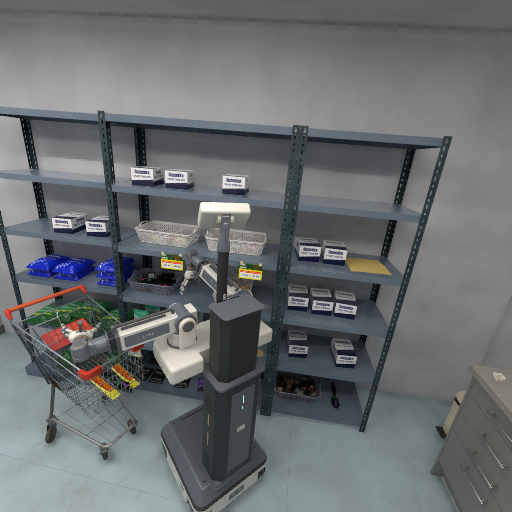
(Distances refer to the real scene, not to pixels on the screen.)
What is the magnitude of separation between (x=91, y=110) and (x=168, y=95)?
60.5 centimetres

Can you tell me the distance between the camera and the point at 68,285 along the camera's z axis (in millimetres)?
2082

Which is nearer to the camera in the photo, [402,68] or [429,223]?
[402,68]

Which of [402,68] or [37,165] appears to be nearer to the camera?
[402,68]

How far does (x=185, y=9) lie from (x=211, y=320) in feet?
5.94

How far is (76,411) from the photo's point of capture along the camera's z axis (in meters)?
2.08

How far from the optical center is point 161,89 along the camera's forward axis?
1.91 m

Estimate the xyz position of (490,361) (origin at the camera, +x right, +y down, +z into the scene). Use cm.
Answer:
(187.7, 84.4, 220.0)

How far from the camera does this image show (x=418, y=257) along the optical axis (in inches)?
81.41

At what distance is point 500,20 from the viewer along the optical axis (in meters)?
1.47

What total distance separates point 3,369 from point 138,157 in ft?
7.23

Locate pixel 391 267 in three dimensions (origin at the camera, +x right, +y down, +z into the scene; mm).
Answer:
(924, 78, 1873)

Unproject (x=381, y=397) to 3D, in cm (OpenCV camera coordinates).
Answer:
(111.3, 125.5, 243.8)

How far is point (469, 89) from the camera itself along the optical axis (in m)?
1.69

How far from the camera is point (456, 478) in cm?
161.7

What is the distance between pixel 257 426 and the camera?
208.3 centimetres

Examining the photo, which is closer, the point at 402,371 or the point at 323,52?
the point at 323,52

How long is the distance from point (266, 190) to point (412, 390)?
219.5 centimetres

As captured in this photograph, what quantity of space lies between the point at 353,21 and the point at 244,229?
144.9 cm

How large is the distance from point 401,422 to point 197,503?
1674 mm

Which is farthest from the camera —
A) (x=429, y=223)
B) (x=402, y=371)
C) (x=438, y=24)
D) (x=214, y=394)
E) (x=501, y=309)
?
(x=402, y=371)

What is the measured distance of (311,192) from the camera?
2.01 meters

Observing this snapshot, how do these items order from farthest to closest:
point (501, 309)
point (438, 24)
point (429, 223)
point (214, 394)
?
point (501, 309)
point (429, 223)
point (438, 24)
point (214, 394)
